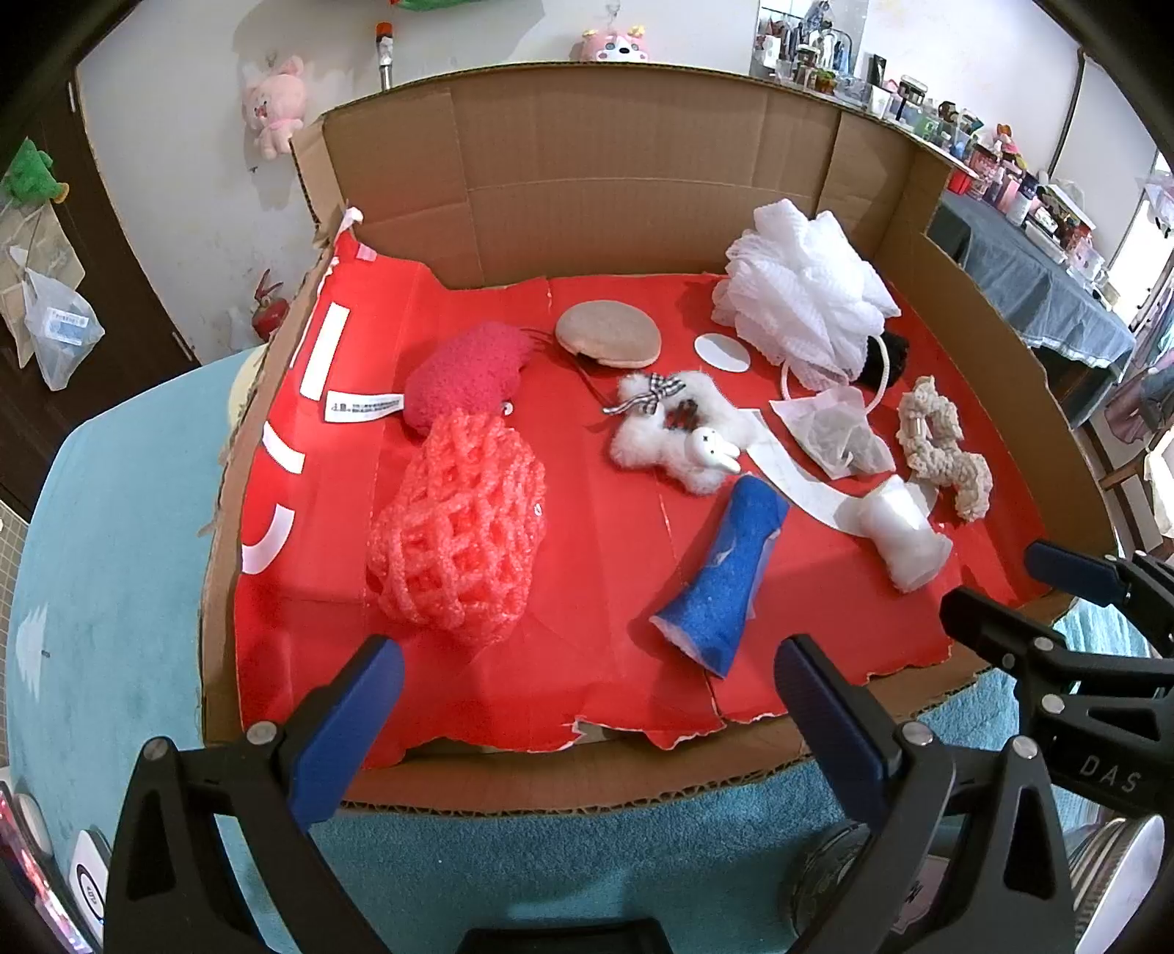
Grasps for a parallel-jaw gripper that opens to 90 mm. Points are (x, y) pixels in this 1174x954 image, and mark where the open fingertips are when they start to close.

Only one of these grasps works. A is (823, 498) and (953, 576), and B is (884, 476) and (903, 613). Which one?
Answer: A

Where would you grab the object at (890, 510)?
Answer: [[845, 489], [939, 590]]

